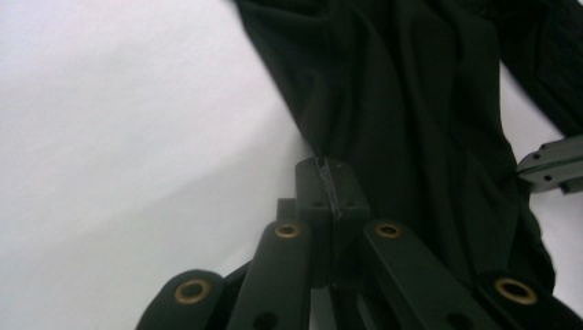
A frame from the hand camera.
When the surface at (326, 279) and the surface at (396, 131) are compared by camera distance, the farther is the surface at (396, 131).
Measured from the camera, the surface at (68, 283) is 9 centimetres away.
The surface at (389, 157) appears at a camera distance of 15 centimetres.
The distance from the camera to the surface at (197, 213) is 12 centimetres.
From the camera's viewpoint, the closer of the surface at (290, 136) and the surface at (96, 296) is the surface at (96, 296).
Between the surface at (96, 296) and the surface at (68, 283), the distance is 1 centimetre.
